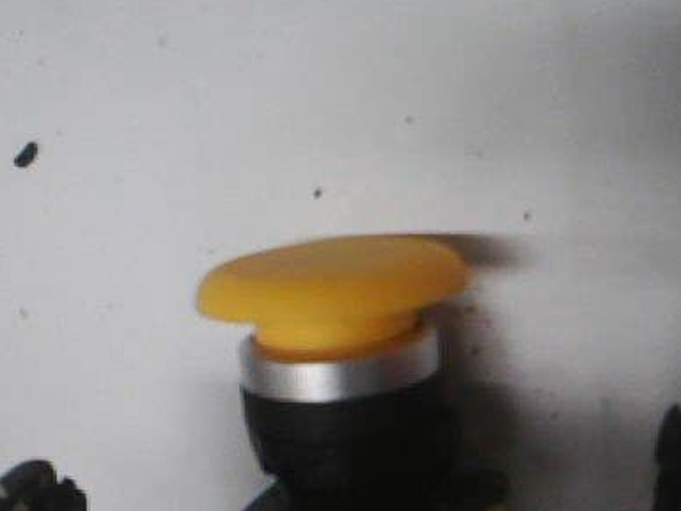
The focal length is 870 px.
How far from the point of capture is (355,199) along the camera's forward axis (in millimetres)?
143

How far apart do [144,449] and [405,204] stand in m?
0.071

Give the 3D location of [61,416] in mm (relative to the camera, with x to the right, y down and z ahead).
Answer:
(-55, 32, 174)

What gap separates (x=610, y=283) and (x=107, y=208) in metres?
0.091

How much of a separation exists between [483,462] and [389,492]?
23 mm

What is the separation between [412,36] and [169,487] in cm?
9.4

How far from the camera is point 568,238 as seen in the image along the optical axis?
130mm

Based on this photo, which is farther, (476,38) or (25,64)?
(25,64)

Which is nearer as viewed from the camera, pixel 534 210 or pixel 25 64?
pixel 534 210

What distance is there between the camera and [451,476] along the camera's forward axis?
135 millimetres

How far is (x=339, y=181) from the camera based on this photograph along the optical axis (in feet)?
0.471

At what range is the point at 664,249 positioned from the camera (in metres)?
0.124

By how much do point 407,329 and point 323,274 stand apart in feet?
0.051

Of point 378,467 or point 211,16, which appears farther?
point 211,16

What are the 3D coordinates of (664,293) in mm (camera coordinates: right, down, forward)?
(46, 5, 125)

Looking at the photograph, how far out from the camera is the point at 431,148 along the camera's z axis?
0.136 meters

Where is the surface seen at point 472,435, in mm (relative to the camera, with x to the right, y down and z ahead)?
(21, 29, 140)

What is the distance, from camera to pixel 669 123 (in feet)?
0.400

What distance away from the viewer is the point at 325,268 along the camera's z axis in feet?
0.403

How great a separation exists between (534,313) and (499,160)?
0.024 metres

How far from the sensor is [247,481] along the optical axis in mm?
159
